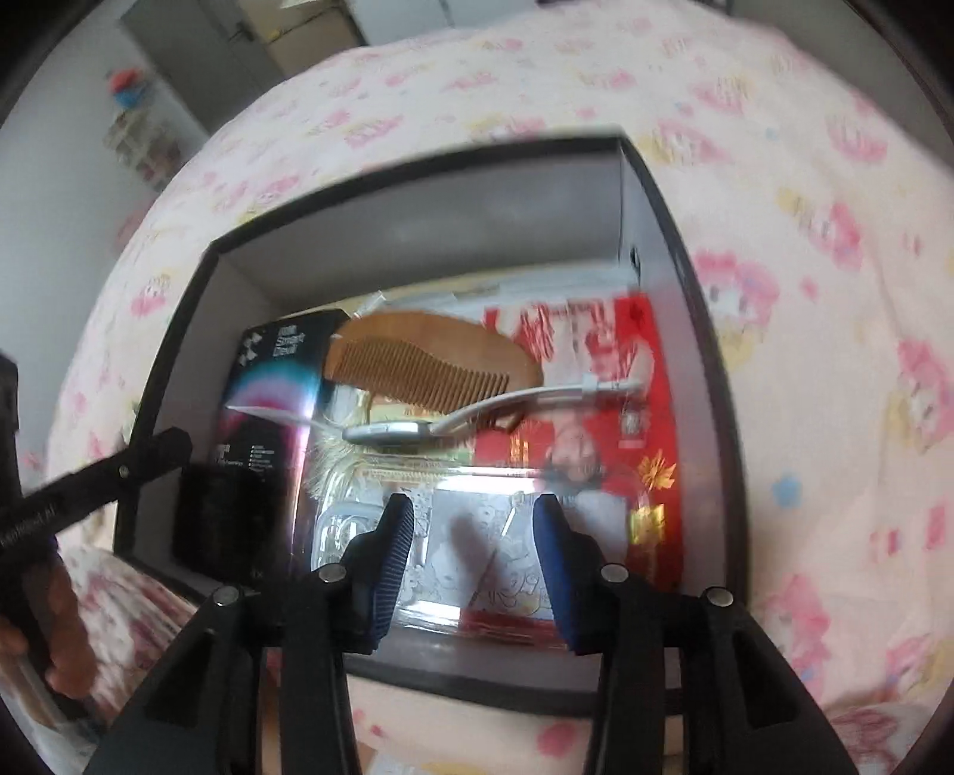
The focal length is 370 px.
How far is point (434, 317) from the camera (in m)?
0.194
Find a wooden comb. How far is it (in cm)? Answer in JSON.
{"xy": [442, 364], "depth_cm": 18.0}
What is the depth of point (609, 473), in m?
0.143
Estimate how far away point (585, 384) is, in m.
0.162
